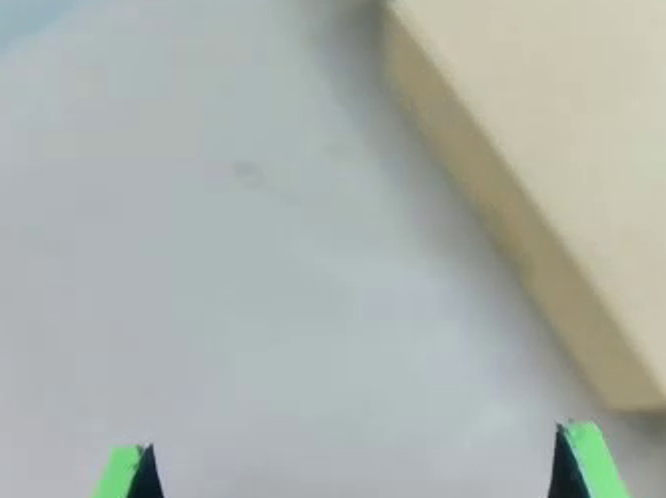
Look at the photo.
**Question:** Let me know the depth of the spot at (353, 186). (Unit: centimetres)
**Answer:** 43.8 centimeters.

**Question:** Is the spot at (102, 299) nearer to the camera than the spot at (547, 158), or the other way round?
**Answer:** The spot at (547, 158).

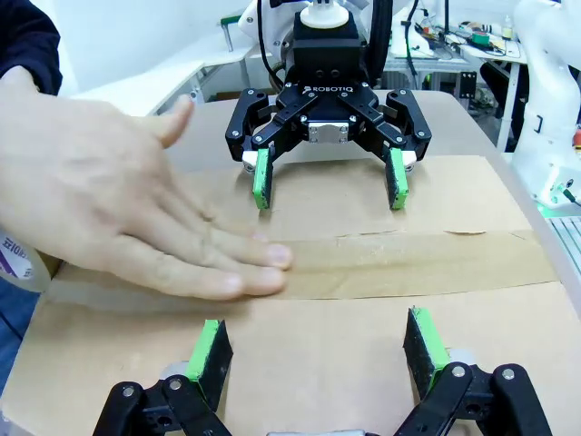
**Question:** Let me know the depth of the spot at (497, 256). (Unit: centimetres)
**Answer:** 17.7 centimeters.

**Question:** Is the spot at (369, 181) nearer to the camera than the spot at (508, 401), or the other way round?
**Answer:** The spot at (508, 401).

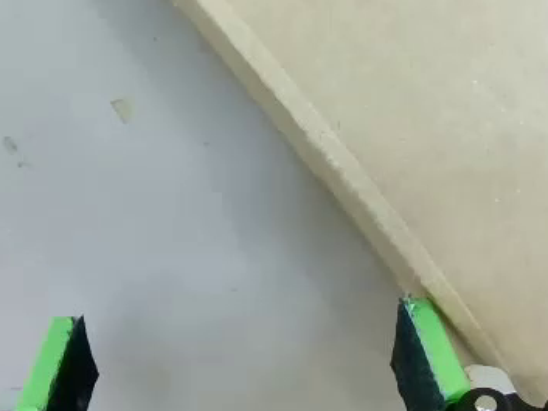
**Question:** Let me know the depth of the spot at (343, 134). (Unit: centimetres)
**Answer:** 13.5 centimeters.

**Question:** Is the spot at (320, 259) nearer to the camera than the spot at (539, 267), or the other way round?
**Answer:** The spot at (539, 267).

